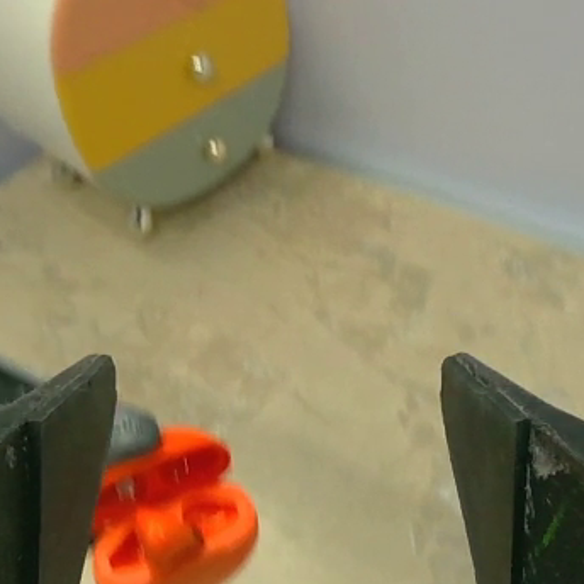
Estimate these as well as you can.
With respect to the gripper tips, the lateral displacement of the red charging case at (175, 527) is 28 millimeters to the left.
The red charging case sits 184 millimeters from the camera.
